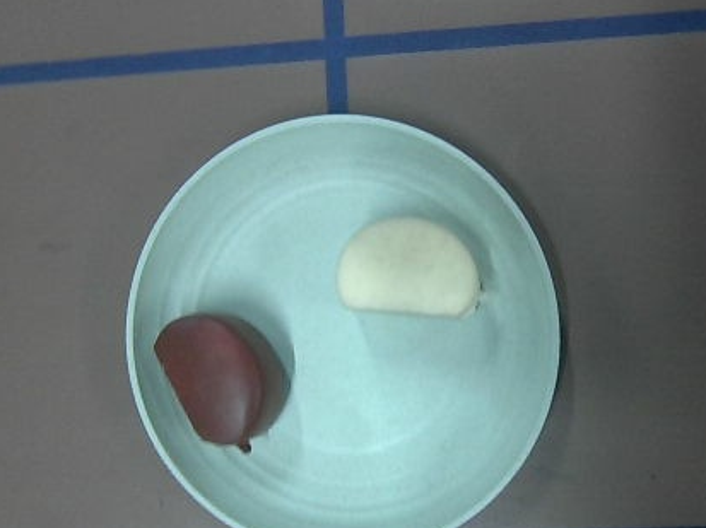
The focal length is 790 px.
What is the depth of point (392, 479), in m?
0.380
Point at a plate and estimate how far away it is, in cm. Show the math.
Pixel: (414, 416)
Endpoints: (127, 336), (559, 336)
Span in pixels = 559 - 127 = 432 px
True span ≈ 19.8 cm
Distance = focal length * true span / span in pixels = 790 * 19.8 / 432 = 36.2 cm
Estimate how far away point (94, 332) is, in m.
0.392
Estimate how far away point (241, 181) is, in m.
0.369
